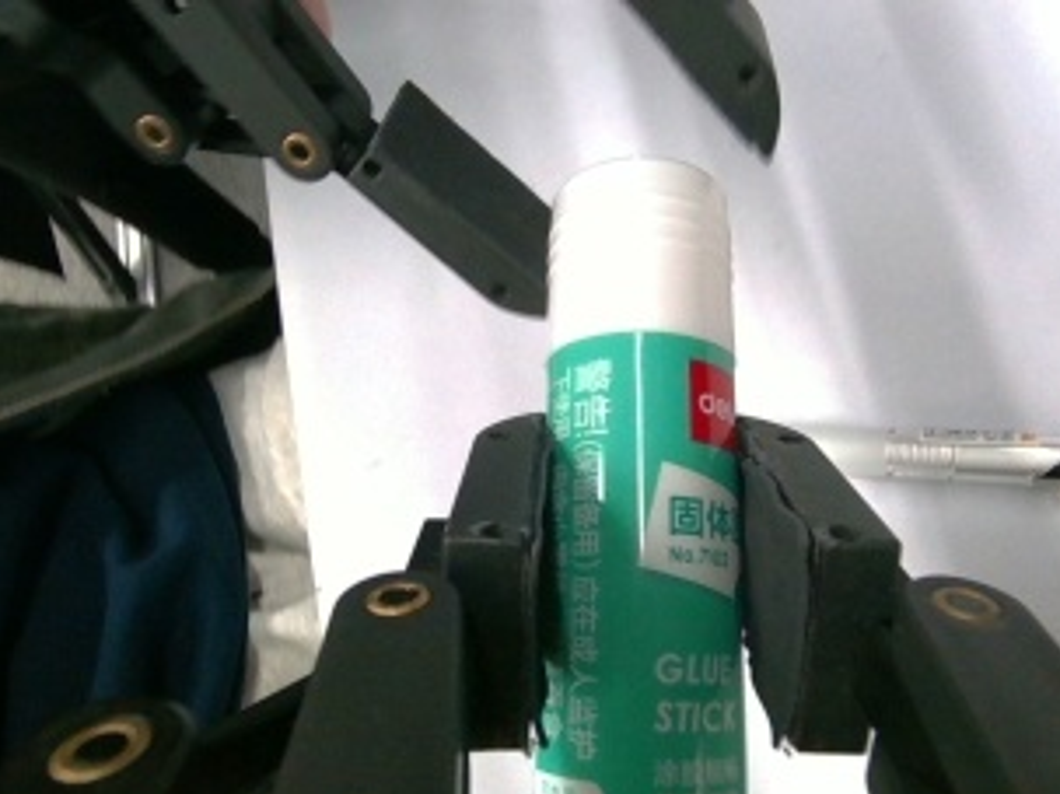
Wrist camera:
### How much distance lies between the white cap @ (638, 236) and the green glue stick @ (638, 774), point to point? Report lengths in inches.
2.2 in

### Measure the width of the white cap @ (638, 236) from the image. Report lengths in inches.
0.8 in

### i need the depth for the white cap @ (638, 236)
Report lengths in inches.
3.3 in

